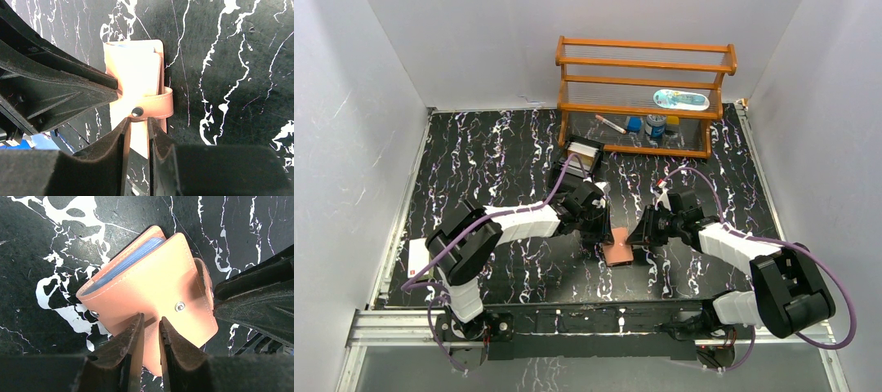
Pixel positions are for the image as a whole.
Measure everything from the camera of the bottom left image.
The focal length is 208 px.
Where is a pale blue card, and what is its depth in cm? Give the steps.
Pixel: (126, 262)
Edge pixels: (81, 294), (161, 237)
Size in pixels = √((161 − 81)² + (294 − 237)²) = 98 px
Actual size ≈ 6.4 cm
Distance from the camera = focal length × actual size / size in pixels = 208 × 6.4 / 98 = 13.6 cm
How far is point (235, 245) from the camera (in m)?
0.20
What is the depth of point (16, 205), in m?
0.10
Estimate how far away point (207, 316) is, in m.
0.18
